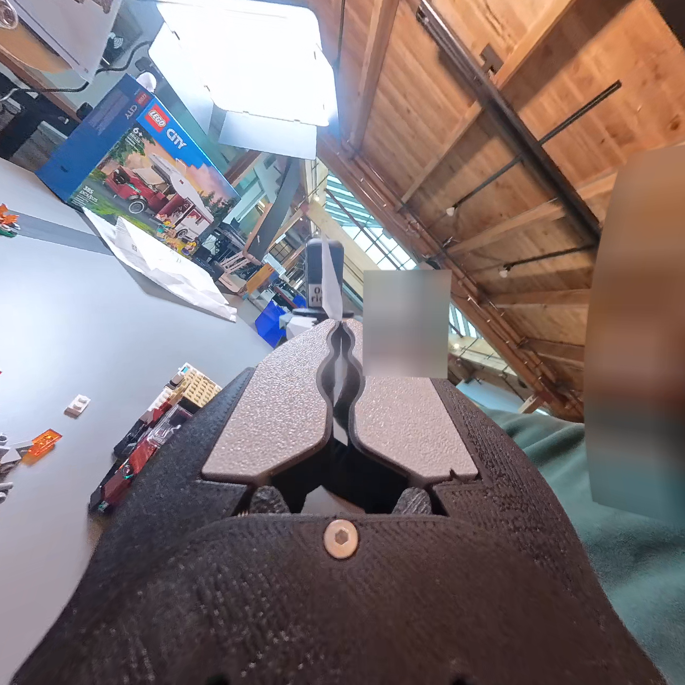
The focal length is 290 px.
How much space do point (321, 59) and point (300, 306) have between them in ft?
8.952

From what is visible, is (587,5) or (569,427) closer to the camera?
(569,427)

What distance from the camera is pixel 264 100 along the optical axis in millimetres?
612

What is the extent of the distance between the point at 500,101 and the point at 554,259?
7.177 ft

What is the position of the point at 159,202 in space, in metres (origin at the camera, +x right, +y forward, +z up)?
(-0.359, 0.563, 0.274)

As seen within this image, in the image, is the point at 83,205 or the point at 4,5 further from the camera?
the point at 83,205

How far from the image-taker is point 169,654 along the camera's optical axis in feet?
0.125

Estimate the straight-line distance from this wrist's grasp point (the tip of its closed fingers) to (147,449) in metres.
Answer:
0.137

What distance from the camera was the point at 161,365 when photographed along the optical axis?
314mm

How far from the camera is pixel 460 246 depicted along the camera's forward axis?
4.677 metres

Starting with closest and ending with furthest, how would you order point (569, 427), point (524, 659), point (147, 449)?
1. point (524, 659)
2. point (147, 449)
3. point (569, 427)

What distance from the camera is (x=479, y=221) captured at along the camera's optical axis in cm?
418.0

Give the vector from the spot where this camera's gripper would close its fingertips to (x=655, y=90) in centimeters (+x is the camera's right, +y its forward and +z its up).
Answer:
(202.3, 171.4, 162.1)

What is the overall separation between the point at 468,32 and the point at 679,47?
1466mm

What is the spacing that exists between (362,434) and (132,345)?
32.2cm

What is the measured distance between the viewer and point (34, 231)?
0.331m

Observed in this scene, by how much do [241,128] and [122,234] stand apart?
1.258 ft

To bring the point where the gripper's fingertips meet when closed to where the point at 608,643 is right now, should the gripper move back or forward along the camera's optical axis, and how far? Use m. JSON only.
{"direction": "back", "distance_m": 0.103}

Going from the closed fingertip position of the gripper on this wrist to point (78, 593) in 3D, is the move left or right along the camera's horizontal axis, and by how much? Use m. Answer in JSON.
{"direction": "left", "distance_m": 0.043}

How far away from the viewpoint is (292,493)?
0.071 metres

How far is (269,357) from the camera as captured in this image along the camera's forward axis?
0.329 ft

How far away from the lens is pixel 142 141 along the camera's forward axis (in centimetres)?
47.7

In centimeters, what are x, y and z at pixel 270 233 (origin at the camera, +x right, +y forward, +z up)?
(-32.4, 128.8, 48.7)

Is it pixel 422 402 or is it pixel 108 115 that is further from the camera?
pixel 108 115

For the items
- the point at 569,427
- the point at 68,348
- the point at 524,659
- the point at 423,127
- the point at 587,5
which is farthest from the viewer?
the point at 423,127

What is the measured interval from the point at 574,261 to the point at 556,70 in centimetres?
201.5

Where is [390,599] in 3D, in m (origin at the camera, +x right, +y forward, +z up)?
(0.007, 0.043, -0.039)
